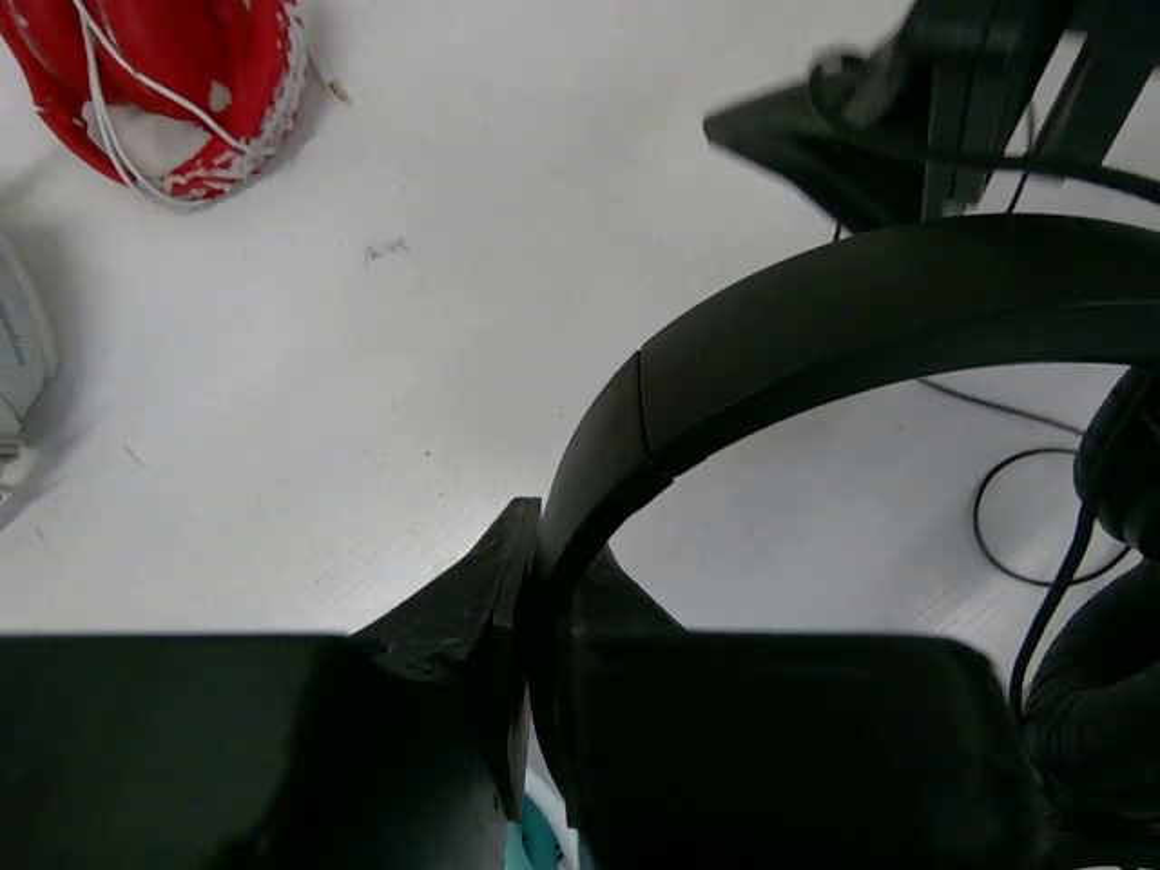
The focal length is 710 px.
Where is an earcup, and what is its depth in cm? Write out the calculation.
Position in the image: (1093, 702)
Endpoints: (1092, 599), (1092, 814)
Span in the image = 814 − 599 = 215 px
True span ≈ 4.2 cm
Depth = focal length × true span / span in the image = 710 × 4.2 / 215 = 13.9 cm
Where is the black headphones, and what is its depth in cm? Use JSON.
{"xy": [889, 307], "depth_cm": 7.1}
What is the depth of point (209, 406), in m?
0.382
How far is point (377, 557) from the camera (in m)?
0.370
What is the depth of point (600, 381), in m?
0.376
